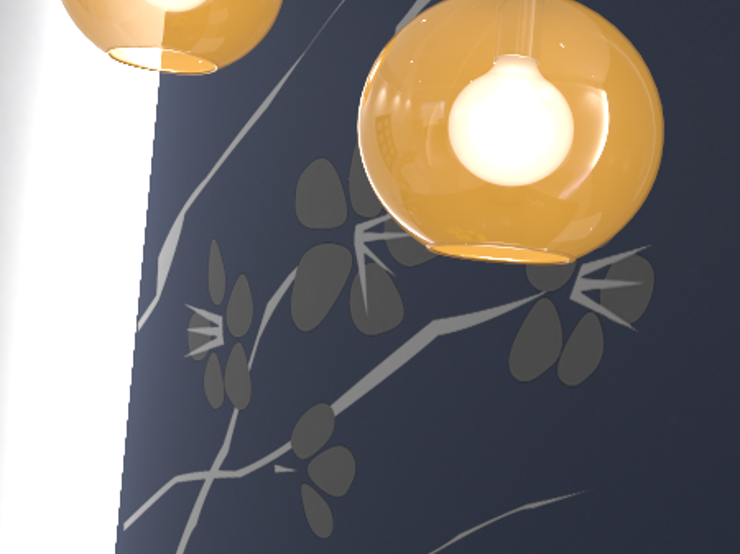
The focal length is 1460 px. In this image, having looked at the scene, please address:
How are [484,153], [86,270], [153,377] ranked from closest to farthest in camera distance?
1. [484,153]
2. [153,377]
3. [86,270]

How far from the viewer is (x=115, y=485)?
571 centimetres

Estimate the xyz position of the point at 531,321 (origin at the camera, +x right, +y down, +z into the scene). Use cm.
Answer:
(43, 12, 381)

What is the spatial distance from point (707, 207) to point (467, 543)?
1152 mm

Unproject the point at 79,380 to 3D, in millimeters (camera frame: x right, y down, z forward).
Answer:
(-1086, 393, 5629)

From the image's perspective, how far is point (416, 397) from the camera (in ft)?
13.6

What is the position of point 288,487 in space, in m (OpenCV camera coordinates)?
(-0.25, 0.66, 4.58)

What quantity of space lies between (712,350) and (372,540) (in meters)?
1.33

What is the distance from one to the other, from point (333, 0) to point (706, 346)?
193 cm

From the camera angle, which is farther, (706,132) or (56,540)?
(56,540)

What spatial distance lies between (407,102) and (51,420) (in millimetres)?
4216

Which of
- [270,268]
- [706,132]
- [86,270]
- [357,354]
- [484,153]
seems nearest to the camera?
[484,153]

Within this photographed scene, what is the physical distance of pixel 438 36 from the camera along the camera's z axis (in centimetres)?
159

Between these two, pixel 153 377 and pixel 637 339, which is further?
pixel 153 377

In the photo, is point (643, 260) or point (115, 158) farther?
point (115, 158)

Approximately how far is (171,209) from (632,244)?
223 centimetres

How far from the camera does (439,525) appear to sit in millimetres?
3999

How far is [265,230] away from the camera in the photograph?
15.9 ft

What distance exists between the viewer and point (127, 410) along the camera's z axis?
5750 millimetres

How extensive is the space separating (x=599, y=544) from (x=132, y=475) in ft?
7.51

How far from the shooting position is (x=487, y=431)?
390 centimetres

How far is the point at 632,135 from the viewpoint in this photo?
1.58 metres

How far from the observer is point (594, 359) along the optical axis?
3.62 metres
